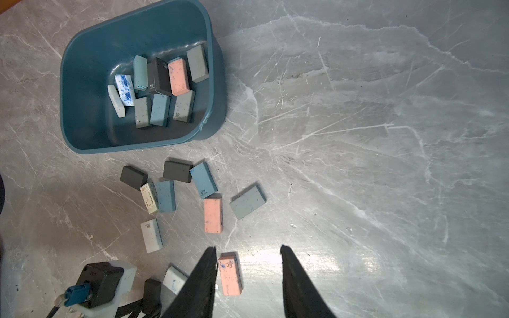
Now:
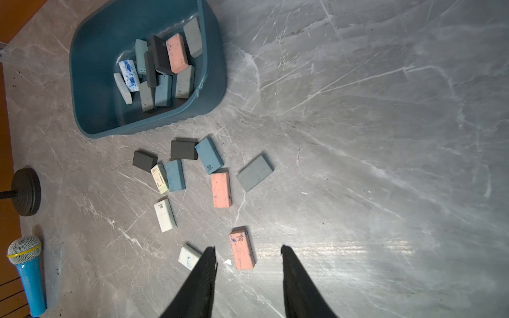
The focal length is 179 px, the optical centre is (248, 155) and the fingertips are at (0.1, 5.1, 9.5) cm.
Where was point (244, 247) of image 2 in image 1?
[232, 273]
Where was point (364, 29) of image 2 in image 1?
[354, 84]
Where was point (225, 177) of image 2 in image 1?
[218, 203]
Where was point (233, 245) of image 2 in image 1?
[222, 271]
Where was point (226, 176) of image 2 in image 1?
[219, 202]
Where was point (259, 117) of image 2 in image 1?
[256, 149]
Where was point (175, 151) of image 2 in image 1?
[168, 172]
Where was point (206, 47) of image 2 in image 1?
[213, 82]
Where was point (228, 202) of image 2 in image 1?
[220, 228]
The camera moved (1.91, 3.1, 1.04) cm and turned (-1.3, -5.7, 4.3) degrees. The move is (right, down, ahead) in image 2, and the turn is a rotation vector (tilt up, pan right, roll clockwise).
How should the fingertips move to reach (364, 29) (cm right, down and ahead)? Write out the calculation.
Match in image 1: (354, 84)
Lens distortion: small
Without the rotation = (354, 84) rotated by (1.3, 5.7, -4.3) degrees = (374, 65)
Disparity in y = 65 - 29 = 36 px
Pixels from centre = 65 - 155 = -90 px
Depth = (focal length * move down - pixels from centre * move ahead) / disparity = (179 * 3.1 - (-90) * 1.04) / 36 = (554.9 - (-93.6)) / 36 = 648.5 / 36 = 18.0 cm
Right of the camera: about 11.7 cm
Down from the camera: about -11.9 cm
From the fingertips = (right, down, depth) - fingertips = (11.7, -11.9, 18.0) - (0.1, 5.1, 9.5) = (11.6, -17.0, 8.5) cm
Between the fingers? no
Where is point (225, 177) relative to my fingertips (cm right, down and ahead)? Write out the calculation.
Match in image 1: (218, 203)
Lens distortion: small, but non-square pixels can throw off triangulation
Depth: about 24.2 cm
Right of the camera: about -3.2 cm
Down from the camera: about 2.8 cm
From the fingertips = (right, down, depth) - fingertips = (-3.2, 2.8, 24.2) - (0.1, 5.1, 9.5) = (-3.3, -2.3, 14.7) cm
Between the fingers? no
